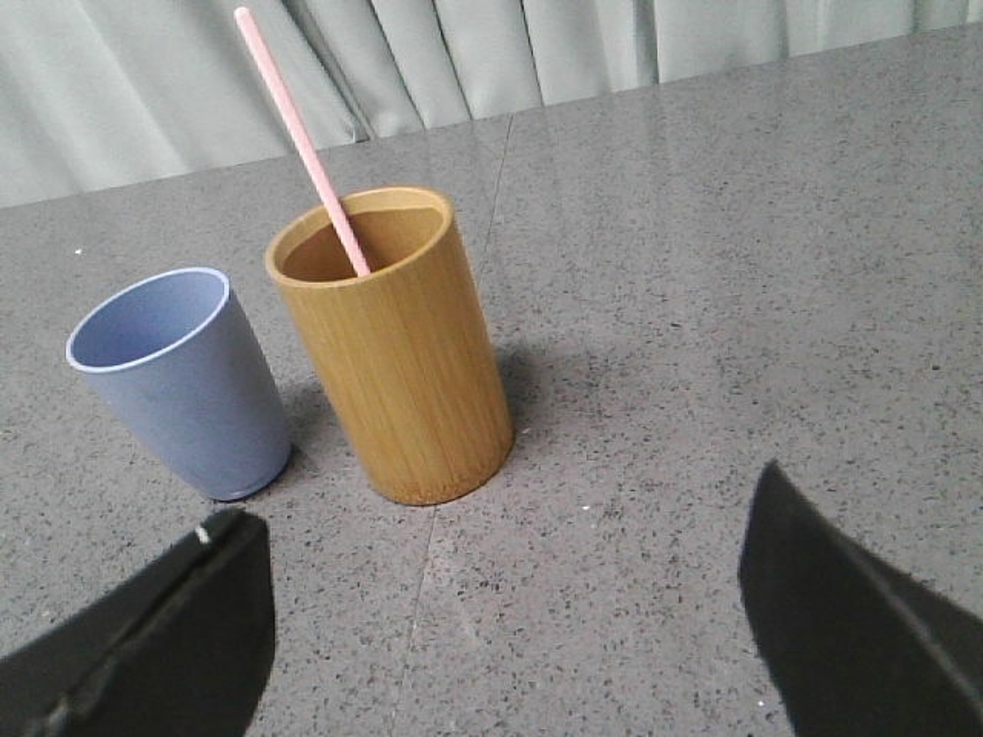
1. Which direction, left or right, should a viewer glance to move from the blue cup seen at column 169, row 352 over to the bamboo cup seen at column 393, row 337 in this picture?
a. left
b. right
b.
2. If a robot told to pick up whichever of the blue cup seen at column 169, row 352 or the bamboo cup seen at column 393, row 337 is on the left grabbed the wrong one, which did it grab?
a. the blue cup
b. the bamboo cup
b.
